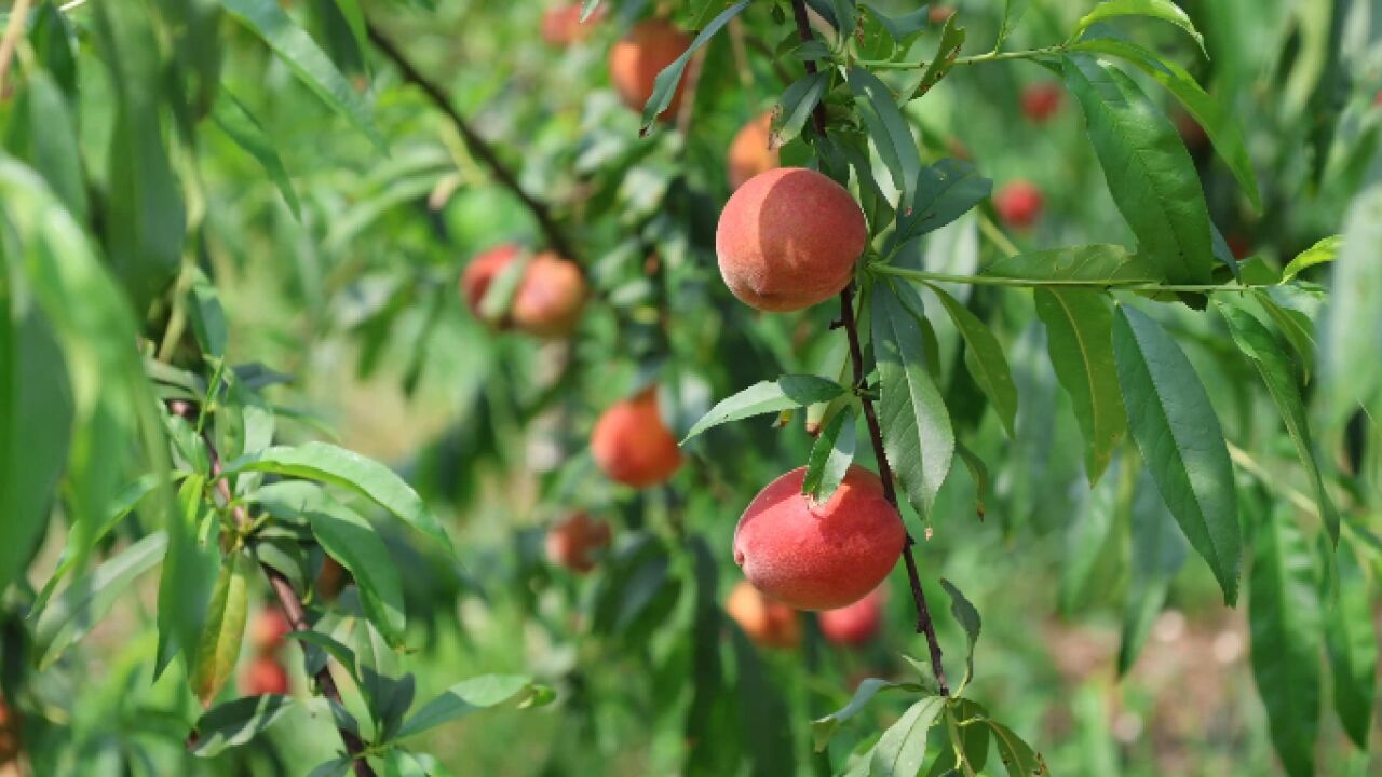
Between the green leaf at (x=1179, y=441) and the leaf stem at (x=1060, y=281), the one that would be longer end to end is the leaf stem.
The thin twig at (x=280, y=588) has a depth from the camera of 99 centimetres.
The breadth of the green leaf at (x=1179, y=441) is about 3 centimetres.
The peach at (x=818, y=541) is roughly 7 centimetres across.
